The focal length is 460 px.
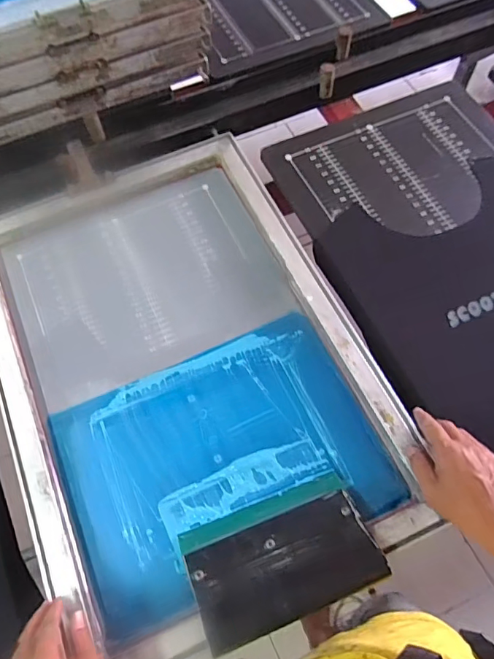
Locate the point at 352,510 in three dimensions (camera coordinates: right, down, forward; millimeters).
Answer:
(121, 207, 525)

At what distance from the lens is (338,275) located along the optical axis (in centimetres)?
72.9

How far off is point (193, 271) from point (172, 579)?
415 mm

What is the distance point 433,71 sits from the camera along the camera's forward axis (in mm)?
1895

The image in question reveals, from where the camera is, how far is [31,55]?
0.66 metres

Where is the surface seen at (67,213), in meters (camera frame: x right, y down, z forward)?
(-0.288, -0.185, 0.734)

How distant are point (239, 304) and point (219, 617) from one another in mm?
394

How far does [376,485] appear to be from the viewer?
56.4 centimetres

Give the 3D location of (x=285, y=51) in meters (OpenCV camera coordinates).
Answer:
(0.072, -0.529, 0.907)

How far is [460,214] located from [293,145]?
0.30 m

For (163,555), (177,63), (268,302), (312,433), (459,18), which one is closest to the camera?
(163,555)

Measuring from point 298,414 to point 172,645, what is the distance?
296 mm

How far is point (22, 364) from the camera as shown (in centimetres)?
61.8

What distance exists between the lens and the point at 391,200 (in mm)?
767

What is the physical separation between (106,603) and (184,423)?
22.3 centimetres

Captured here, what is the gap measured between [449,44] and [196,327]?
2.561 ft

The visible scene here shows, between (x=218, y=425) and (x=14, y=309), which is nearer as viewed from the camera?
(x=218, y=425)

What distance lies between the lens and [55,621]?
0.42 metres

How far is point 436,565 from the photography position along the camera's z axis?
1124mm

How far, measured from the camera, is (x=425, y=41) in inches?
35.78

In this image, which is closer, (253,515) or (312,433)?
(253,515)

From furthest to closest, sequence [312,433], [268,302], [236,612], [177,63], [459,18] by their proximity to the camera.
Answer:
[459,18], [177,63], [268,302], [312,433], [236,612]
